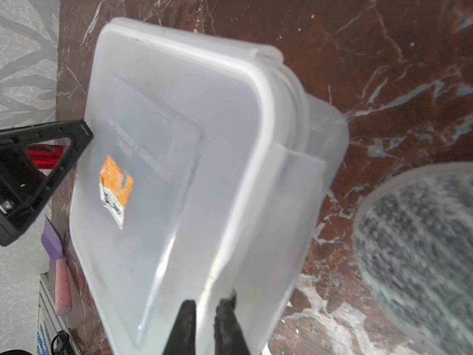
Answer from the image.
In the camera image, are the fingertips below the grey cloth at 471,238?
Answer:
Yes
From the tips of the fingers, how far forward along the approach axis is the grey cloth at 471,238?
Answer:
Around 0.9cm
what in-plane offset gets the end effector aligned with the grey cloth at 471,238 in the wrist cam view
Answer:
Right: 9.3cm, up: 2.4cm
